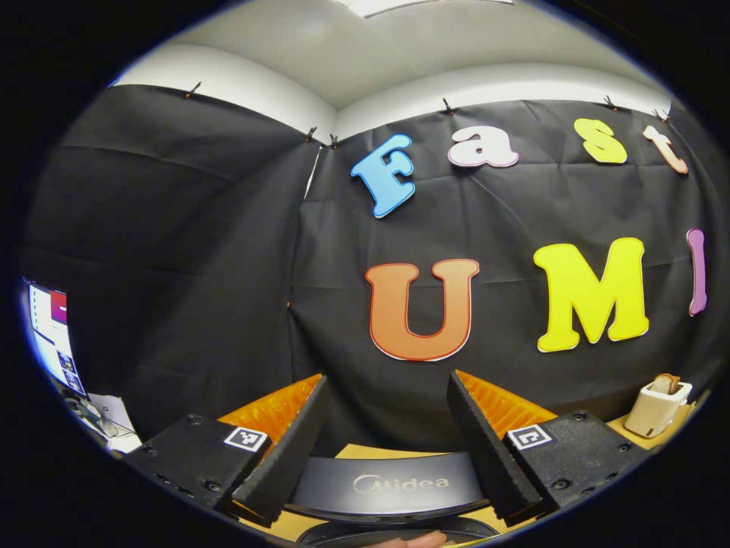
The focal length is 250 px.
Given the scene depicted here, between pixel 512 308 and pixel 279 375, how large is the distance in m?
0.73

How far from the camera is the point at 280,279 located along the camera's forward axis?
788mm

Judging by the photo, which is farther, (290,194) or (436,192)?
(290,194)

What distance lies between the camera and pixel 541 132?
497mm

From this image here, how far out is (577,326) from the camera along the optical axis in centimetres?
39.7

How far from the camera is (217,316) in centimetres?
61.5

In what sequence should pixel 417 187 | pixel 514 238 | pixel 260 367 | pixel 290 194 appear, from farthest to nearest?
pixel 290 194, pixel 417 187, pixel 260 367, pixel 514 238

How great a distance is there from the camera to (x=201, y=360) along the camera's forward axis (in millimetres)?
543

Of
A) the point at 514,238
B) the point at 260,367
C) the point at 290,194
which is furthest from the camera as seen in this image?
the point at 290,194

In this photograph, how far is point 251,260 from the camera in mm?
724

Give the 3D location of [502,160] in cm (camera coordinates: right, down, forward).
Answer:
(40.7, -39.8, 57.6)

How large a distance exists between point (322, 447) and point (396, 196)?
1.03 meters

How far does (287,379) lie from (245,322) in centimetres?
25.2

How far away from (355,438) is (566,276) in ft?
2.71

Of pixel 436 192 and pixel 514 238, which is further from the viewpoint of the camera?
pixel 436 192

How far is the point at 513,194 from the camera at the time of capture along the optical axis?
1.799 feet

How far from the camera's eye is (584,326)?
385mm

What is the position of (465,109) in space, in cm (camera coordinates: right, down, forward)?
(36.6, -73.8, 67.2)

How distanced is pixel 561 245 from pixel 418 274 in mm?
404

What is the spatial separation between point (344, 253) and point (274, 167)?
49.6 centimetres

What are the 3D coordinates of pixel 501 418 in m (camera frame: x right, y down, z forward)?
(0.058, 0.073, 0.076)

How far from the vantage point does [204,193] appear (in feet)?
2.02

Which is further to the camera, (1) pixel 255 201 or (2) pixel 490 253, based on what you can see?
(1) pixel 255 201
